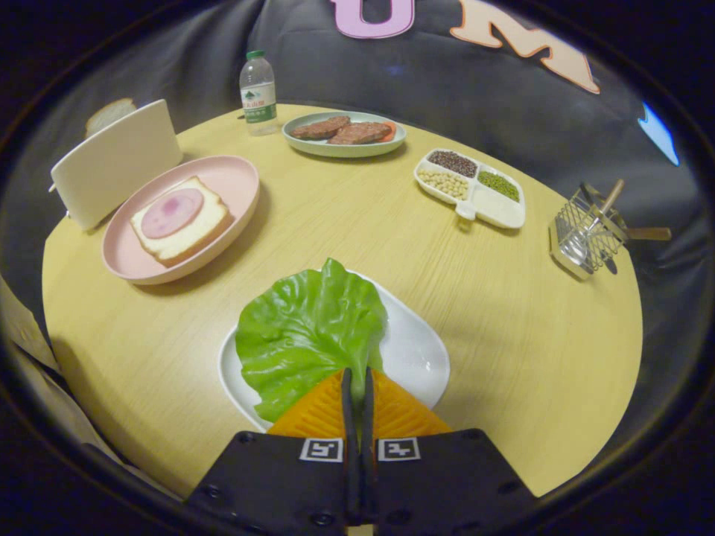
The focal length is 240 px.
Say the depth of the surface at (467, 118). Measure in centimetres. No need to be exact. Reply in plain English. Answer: Measured from the camera, the surface at (467, 118) is 43 centimetres away.
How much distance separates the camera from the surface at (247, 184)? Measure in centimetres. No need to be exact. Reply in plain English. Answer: The range from the camera to the surface at (247, 184) is 26 centimetres.
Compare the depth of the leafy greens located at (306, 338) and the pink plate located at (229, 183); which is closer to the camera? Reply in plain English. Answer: Of the leafy greens located at (306, 338) and the pink plate located at (229, 183), nearest the camera position is the leafy greens.
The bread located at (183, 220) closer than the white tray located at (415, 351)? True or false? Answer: False.
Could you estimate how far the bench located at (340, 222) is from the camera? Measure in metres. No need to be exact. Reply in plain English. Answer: The range from the camera to the bench located at (340, 222) is 0.26 metres.
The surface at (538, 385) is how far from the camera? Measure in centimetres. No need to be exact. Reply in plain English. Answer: The distance from the camera to the surface at (538, 385) is 16 centimetres.
